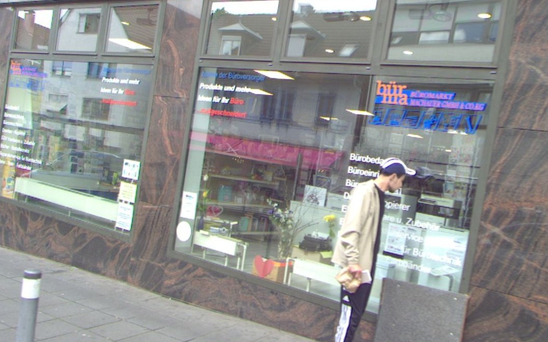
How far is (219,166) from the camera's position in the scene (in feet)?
24.3

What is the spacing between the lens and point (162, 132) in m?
5.96

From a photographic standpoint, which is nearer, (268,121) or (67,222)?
(67,222)

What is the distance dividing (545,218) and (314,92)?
292 inches

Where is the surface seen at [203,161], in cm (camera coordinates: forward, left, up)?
(604, 82, 10)

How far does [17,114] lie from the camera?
828 centimetres

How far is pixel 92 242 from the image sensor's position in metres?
6.54

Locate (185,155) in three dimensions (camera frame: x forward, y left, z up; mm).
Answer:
(5690, 958, 165)

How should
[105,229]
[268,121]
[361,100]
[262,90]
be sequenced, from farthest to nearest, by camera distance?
1. [268,121]
2. [262,90]
3. [361,100]
4. [105,229]

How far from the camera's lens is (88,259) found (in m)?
6.62

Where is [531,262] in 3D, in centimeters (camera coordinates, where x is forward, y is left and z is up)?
(359, -189, -65)

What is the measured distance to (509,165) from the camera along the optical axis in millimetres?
3747

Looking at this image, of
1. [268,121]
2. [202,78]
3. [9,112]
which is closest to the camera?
[202,78]

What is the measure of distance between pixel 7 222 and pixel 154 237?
3095mm

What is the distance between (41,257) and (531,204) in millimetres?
6248

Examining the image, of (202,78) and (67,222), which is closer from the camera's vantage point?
(202,78)

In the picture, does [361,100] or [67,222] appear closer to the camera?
[67,222]

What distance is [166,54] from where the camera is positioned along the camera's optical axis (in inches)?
239

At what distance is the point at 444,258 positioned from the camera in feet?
15.3

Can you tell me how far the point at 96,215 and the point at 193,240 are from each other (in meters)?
1.58

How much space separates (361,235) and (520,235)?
119 centimetres

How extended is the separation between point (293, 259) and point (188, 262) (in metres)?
1.25

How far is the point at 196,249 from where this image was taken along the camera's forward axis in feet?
20.2
